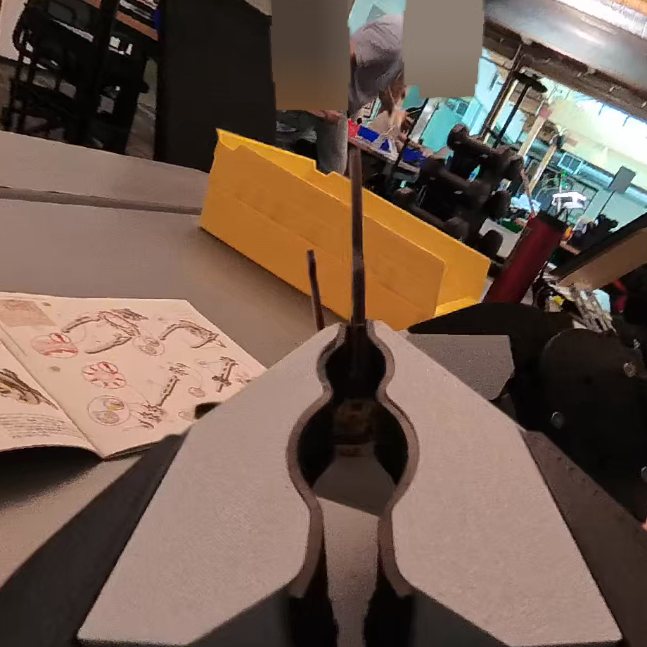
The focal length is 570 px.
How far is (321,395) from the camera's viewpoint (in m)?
0.104

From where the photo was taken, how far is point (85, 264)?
0.435 metres

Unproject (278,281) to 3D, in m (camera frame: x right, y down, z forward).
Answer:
(-0.042, -0.038, 0.596)

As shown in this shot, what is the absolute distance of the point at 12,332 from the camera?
0.309m

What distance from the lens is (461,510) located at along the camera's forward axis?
7.7cm

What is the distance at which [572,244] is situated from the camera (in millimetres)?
3619

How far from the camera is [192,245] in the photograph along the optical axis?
22.79 inches

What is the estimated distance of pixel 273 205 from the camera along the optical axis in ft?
1.944

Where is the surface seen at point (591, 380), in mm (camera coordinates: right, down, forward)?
(104, 23, 208)

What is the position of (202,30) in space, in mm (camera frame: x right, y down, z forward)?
(-200, -500, 1065)

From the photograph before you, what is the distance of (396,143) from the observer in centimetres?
495.1

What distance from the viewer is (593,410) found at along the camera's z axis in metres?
0.204
